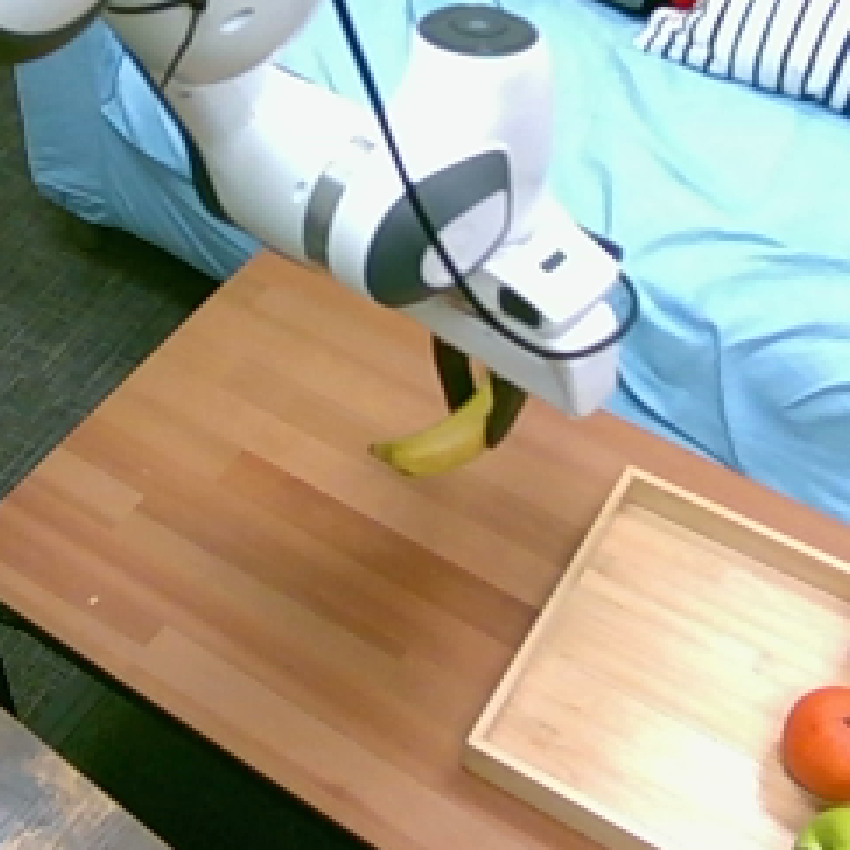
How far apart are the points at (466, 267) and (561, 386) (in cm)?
15.7
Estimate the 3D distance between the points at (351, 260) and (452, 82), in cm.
11.2
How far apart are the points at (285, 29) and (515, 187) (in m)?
0.256
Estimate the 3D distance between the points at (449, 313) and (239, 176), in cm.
21.9
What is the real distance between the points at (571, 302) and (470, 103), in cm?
15.2
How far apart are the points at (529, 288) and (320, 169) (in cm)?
16.1
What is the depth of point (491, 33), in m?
0.784
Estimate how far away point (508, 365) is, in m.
0.934
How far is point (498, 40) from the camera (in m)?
0.777
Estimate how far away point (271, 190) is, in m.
0.800
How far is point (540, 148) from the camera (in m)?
0.816
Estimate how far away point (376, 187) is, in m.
0.763
